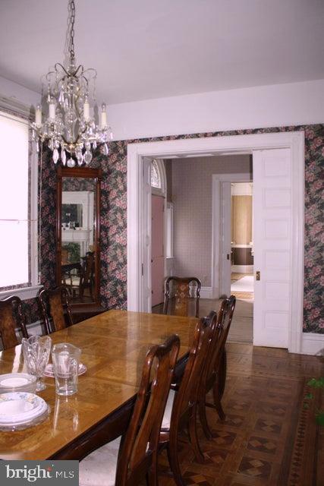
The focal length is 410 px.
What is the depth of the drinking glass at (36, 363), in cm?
191.1
